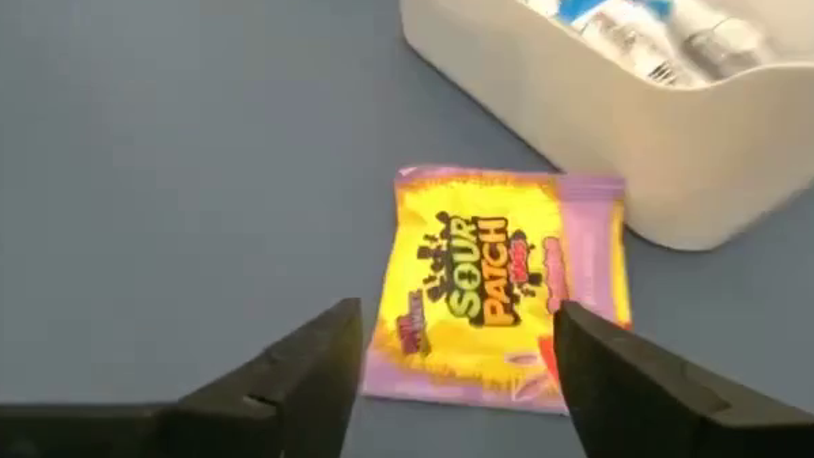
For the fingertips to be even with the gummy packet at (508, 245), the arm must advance 4.3 centimetres.
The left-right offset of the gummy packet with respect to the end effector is 1.9 centimetres to the right.
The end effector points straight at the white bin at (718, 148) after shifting 6.8 centimetres to the right and 3.8 centimetres up.
